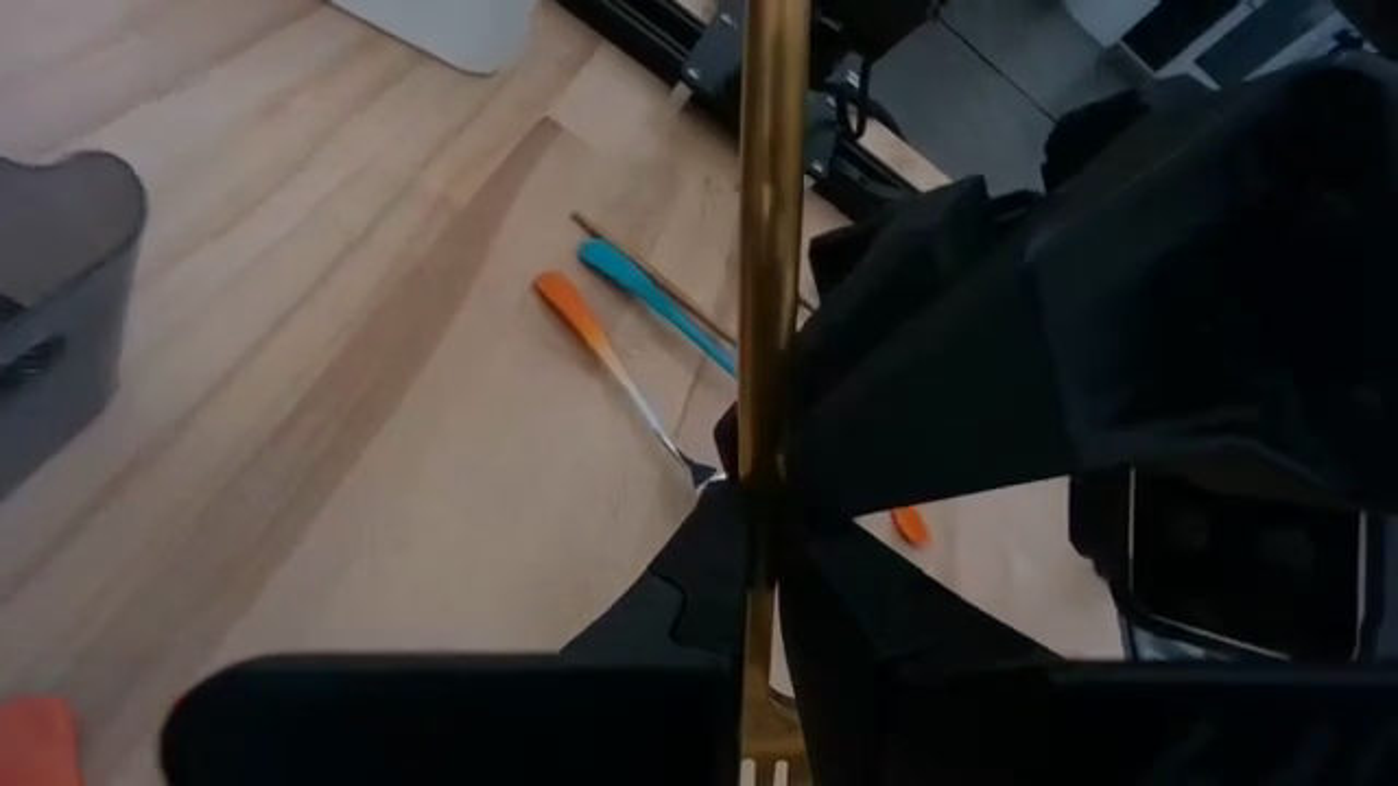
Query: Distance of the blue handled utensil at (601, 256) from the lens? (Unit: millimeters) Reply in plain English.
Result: Seen from the camera, the blue handled utensil at (601, 256) lies at a depth of 364 millimeters.
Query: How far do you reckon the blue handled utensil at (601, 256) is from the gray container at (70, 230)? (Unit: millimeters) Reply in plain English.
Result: The distance from the blue handled utensil at (601, 256) to the gray container at (70, 230) is 223 millimeters.
